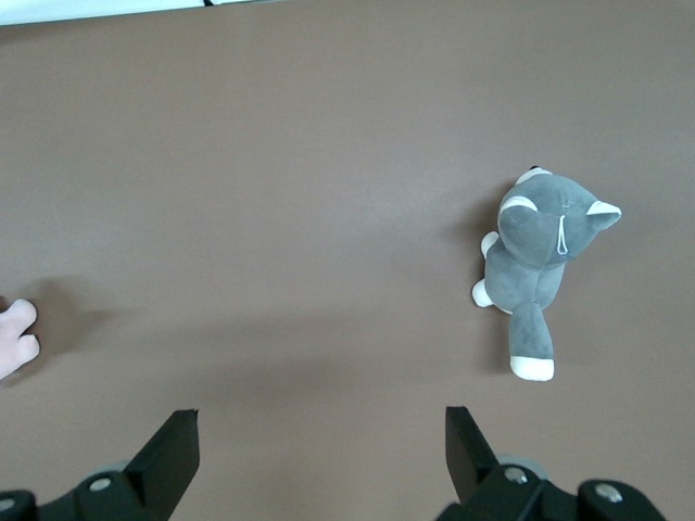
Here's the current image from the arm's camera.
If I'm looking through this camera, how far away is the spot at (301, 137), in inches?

Depth: 24.7in.

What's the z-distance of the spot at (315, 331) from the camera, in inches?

Depth: 25.1in.

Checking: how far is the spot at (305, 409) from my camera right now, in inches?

Around 25.4in.

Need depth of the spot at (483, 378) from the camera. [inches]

It's about 25.1in away.

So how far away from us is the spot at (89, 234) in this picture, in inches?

Estimated at 25.2in.

